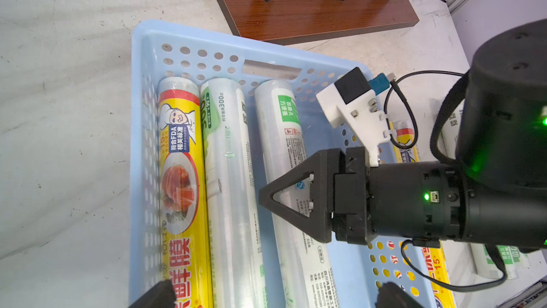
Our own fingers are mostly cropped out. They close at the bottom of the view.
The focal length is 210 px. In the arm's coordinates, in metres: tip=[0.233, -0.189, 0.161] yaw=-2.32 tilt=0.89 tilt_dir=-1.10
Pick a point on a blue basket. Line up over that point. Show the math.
Blue basket: at (135, 184)
Spot straight below the gripper: (234, 276)
Error right in the image ~ -0.078 m
Error up in the image ~ 0.056 m
Image right, in the arm's axes = (cos(yaw), sin(yaw)) = (cos(-2.32), sin(-2.32)) = (-0.681, -0.732)
Image up, in the arm's axes = (-sin(yaw), cos(yaw)) = (0.732, -0.681)
Move = error right * image right + error up * image up = -0.078 * (-0.681, -0.732) + 0.056 * (0.732, -0.681) = (0.094, 0.019) m
Target = tip + move = (0.233, -0.189) + (0.094, 0.019) = (0.327, -0.170) m
Length of the move = sqrt(0.094**2 + 0.019**2) = 0.096 m
Already lined up (within 0.02 m)? 0.096 >= 0.02, so no
